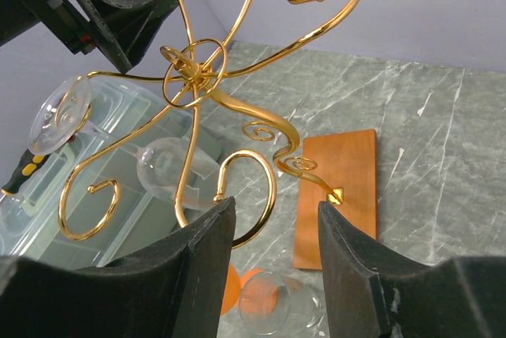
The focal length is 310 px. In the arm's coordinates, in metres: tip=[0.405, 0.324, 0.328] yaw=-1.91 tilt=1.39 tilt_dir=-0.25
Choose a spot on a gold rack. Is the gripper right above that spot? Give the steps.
Gold rack: at (202, 80)
Spot straight below the gripper: (391, 286)
Gap right in the image ≈ -0.059 m
Gap up in the image ≈ 0.103 m
Image right, in the arm's axes = (cos(yaw), sin(yaw)) = (cos(-1.91), sin(-1.91)) = (-0.333, -0.943)
Image up, in the arm's axes = (-sin(yaw), cos(yaw)) = (0.943, -0.333)
Move = gap right × image right + gap up × image up = -0.059 × (-0.333, -0.943) + 0.103 × (0.943, -0.333) = (0.117, 0.021) m
New position = tip + move = (0.405, 0.324) + (0.117, 0.021) = (0.522, 0.345) m
Distance to move = √(0.117² + 0.021²) = 0.119 m
Lined up (within 0.02 m)? 0.119 ≥ 0.02, so no
